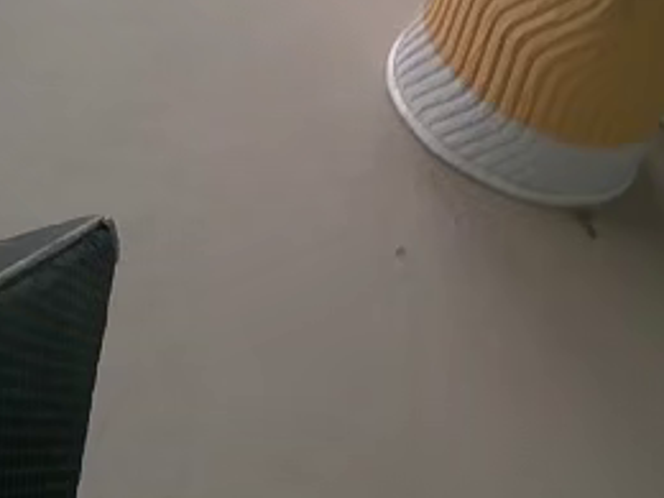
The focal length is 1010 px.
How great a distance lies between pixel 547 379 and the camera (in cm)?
21.4

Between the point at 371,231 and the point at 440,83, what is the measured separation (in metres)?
0.05

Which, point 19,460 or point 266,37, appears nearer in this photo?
point 19,460

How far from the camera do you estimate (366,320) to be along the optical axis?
211 mm

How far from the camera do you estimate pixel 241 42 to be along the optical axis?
0.851 ft

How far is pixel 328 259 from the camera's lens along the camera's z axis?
0.718ft

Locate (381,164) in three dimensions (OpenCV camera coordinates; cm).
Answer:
(1.2, -2.1, 24.4)

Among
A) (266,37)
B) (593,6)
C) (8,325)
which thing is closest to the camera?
(8,325)

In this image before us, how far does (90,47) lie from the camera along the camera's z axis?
24.1cm

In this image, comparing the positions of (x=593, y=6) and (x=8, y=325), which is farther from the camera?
(x=593, y=6)

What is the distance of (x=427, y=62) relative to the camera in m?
0.25

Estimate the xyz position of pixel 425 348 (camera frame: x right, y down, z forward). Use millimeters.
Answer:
(19, 20, 210)

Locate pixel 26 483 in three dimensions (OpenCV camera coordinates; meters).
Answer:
(-0.024, 0.018, 0.081)

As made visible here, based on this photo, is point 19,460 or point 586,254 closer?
point 19,460

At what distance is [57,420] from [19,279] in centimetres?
1.4

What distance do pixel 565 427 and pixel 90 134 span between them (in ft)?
0.39

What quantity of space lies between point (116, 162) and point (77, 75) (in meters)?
0.03

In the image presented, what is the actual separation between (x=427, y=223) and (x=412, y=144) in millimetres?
26

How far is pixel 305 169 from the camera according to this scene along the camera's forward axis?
0.771 ft

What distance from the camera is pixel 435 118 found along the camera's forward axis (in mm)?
252

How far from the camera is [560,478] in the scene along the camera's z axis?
0.20 m

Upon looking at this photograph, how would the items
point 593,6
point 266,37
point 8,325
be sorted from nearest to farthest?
1. point 8,325
2. point 593,6
3. point 266,37

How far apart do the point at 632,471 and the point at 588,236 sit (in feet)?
0.21
